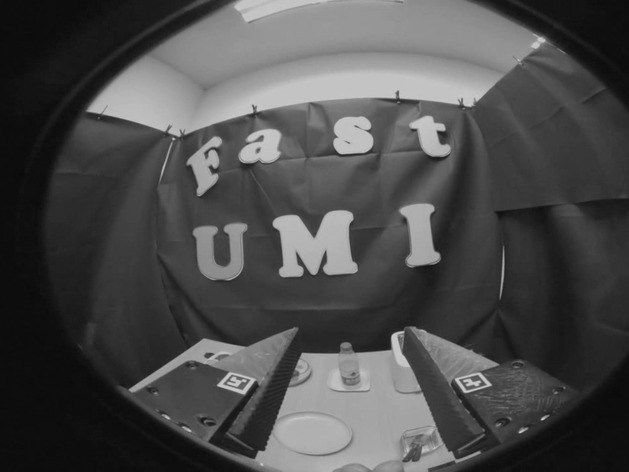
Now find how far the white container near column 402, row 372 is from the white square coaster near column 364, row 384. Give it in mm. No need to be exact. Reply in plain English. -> Looks like 189 mm.
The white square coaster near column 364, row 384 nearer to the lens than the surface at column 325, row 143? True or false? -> True.
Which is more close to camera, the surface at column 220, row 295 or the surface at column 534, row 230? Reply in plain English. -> It looks like the surface at column 534, row 230 is nearer.
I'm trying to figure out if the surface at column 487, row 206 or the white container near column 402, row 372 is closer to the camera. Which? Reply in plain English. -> It's the white container near column 402, row 372.
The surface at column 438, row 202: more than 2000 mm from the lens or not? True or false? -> False.
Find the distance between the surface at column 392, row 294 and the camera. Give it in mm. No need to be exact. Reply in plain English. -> The camera is 816 mm from the surface at column 392, row 294.
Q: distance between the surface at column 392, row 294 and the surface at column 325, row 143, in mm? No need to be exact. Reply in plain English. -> It comes to 862 mm.
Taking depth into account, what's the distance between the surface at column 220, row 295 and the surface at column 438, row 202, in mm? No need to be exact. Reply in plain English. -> About 1164 mm, straight-line.
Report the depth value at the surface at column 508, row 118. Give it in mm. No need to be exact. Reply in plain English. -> I'd estimate 445 mm.
